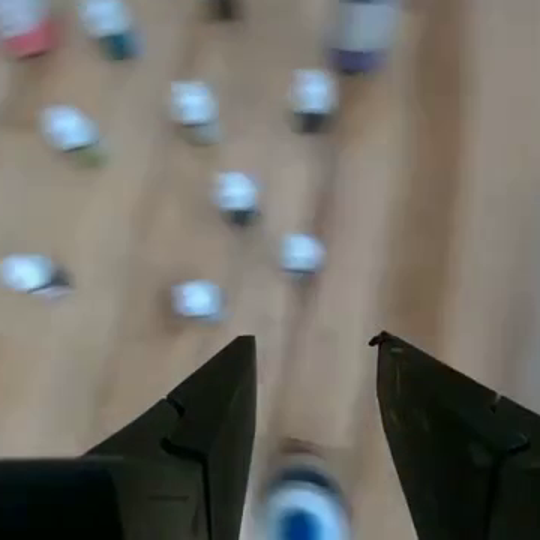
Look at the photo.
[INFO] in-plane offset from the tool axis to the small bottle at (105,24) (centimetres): 11 left; 9 up
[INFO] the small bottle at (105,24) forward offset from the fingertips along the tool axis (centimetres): 23
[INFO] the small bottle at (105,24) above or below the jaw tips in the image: above
